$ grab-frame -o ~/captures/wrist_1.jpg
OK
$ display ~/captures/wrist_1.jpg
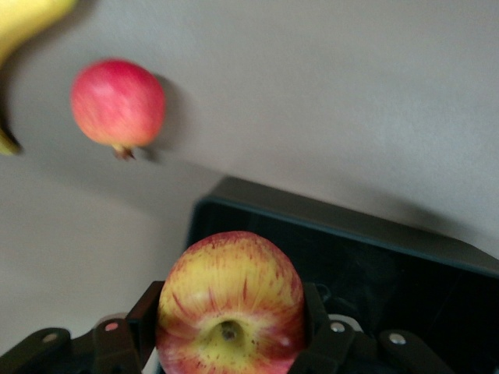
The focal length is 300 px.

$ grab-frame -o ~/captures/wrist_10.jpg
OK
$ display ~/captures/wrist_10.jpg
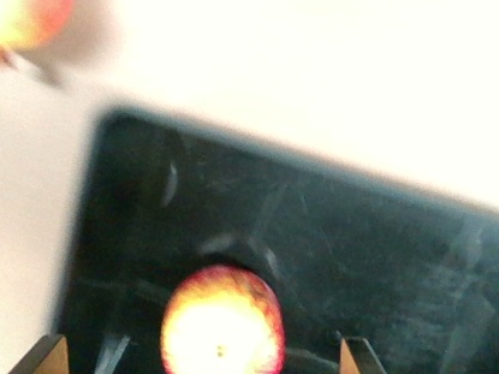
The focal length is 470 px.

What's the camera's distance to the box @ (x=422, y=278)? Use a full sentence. Measured from the camera, the box @ (x=422, y=278) is 31 cm away.
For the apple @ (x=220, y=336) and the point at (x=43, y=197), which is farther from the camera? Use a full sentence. Of the pair the apple @ (x=220, y=336) and the point at (x=43, y=197), the one farther out is the point at (x=43, y=197).
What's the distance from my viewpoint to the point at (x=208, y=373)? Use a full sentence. The photo places the point at (x=208, y=373) at a depth of 25 cm.
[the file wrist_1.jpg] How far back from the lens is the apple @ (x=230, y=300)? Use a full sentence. The distance from the camera to the apple @ (x=230, y=300) is 12 cm.
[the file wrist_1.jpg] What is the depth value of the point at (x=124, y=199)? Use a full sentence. The range from the camera to the point at (x=124, y=199) is 34 cm.
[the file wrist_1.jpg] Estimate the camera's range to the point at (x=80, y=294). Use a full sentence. The depth of the point at (x=80, y=294) is 38 cm.
